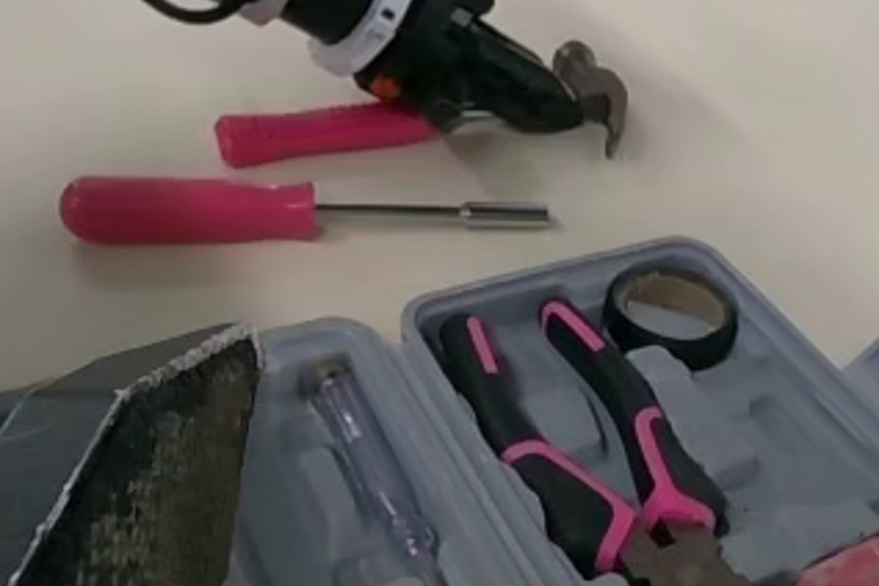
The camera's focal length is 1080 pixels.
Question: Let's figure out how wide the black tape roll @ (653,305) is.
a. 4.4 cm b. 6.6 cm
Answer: a.

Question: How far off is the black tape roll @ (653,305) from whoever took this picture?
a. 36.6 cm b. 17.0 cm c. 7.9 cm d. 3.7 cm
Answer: a.

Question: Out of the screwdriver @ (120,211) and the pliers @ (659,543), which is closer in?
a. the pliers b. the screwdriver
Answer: a.

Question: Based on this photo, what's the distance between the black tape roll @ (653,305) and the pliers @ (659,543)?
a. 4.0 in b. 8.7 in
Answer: a.

